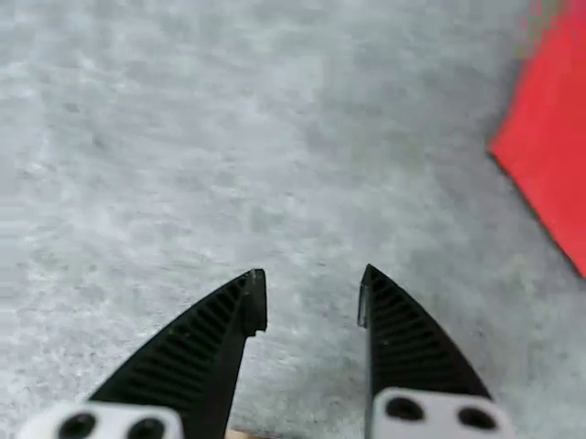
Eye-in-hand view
Query: Could you estimate how far point [380, 416] is from the camera? Report lengths in inches. Tell me briefly.
Result: About 2.8 in from the camera.
Query: Find the distance between point [154, 398] and the camera. Report lengths in inches. Answer in a sentence.
Result: The depth is 3.2 in.
Query: Point [552, 384] is how far from the camera? Report lengths in inches. Answer in a sentence.
Result: It's roughly 8.7 in from the lens.
Query: Estimate the distance between the camera and point [56, 214]. Report lengths in inches. Answer in a sentence.
Result: The depth is 8.2 in.
Query: What is the depth separation between point [222, 301] and point [244, 422], the farther of the two? Report lengths in inches. Answer in a sentence.
Result: My estimate is 4.8 in.
Query: How far away does point [221, 329] sit from the point where this was shot? Report lengths in inches. Tell me briefly.
Result: 4.0 in, roughly.
Query: I'd like to know the distance between point [244, 422] and point [380, 416]. Report lengths in inches. Tell me briefly.
Result: Just about 7.4 in.
